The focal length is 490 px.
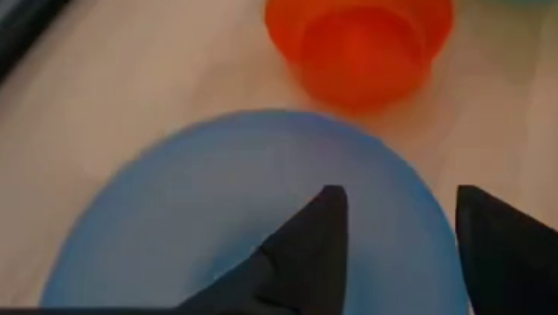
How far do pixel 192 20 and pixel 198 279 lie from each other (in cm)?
20.4

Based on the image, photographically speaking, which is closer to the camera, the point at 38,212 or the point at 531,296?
the point at 531,296

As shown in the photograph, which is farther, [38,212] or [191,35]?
[191,35]

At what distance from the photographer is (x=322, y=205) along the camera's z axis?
0.312ft

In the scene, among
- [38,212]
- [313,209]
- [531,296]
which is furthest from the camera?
[38,212]

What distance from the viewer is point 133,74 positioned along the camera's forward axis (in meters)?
0.352

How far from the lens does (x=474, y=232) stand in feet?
0.293

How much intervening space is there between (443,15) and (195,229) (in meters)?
0.199

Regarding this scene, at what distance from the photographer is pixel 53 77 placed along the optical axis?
1.180 feet

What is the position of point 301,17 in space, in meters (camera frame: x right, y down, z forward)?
(0.016, -0.097, 0.337)

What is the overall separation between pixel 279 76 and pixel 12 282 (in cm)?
19.2

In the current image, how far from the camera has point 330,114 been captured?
315 mm

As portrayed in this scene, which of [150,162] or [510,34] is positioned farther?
[510,34]

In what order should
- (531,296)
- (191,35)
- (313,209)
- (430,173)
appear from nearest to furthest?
(531,296) → (313,209) → (430,173) → (191,35)

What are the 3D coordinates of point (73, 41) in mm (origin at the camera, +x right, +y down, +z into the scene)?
(-145, -84, 373)

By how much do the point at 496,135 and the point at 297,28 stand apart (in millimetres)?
152

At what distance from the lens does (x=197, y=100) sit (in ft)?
1.098

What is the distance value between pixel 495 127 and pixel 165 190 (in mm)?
200

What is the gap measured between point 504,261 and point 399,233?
15.4 centimetres

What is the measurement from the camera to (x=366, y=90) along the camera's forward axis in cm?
30.8

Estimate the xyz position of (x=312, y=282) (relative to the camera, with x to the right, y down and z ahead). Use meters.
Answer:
(0.005, 0.017, 0.067)

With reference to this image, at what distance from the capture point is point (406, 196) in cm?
22.5

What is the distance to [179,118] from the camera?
33.1 cm
